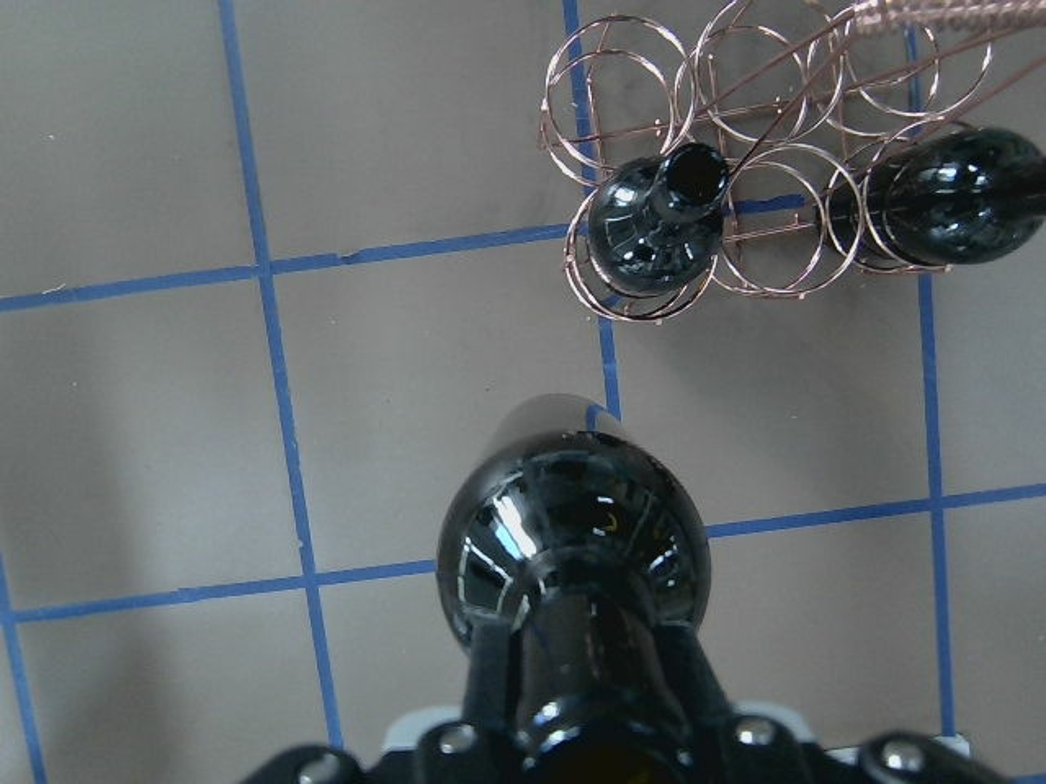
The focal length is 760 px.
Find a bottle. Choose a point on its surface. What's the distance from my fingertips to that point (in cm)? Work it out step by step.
Where the fingertips would meet: pixel (583, 670), depth ~ 16.0 cm
Bottle: pixel (648, 262), depth ~ 38.2 cm
Ahead = object depth - fingertip depth = 38.2 - 16.0 = 22.2 cm
Right of the fingertips ~ 4.7 cm
Down from the fingertips ~ -12.3 cm
Straight-line distance = sqrt(ahead**2 + right**2 + down**2) = sqrt(22.2**2 + 4.7**2 + (-12.3)**2) = 25.8 cm
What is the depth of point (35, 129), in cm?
54.1
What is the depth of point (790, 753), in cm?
10.7
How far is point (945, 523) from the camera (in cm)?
57.7
